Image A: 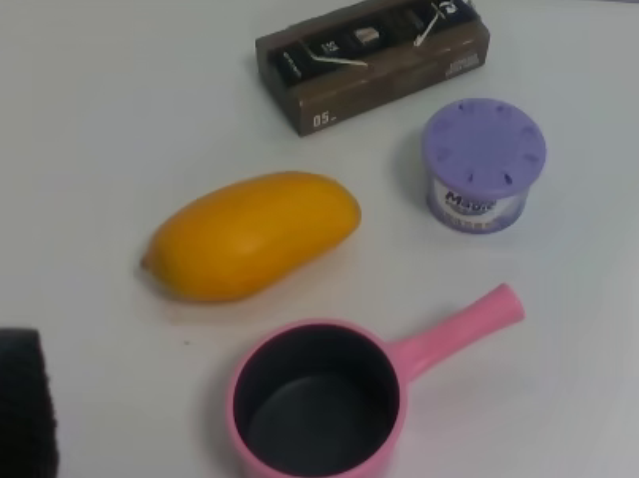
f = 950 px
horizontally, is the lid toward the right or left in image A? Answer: right
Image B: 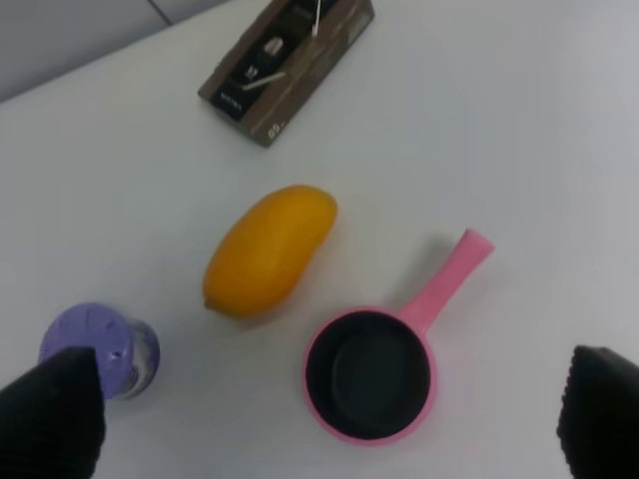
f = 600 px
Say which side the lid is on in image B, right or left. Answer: left
